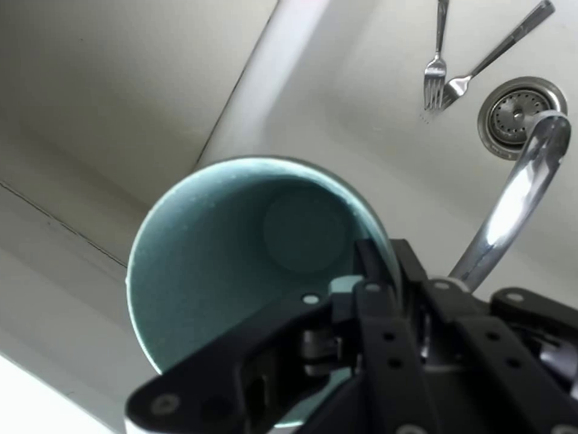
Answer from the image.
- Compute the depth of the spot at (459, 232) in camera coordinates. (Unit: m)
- Maybe 0.664m.
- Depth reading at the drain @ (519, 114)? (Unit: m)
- Roughly 0.608m.
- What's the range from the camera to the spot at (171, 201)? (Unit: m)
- About 0.171m from the camera.
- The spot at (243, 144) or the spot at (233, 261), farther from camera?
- The spot at (243, 144) is the more distant one.
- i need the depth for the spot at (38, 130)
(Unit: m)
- 0.570m, roughly.
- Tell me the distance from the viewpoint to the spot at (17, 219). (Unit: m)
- Estimated at 0.484m.
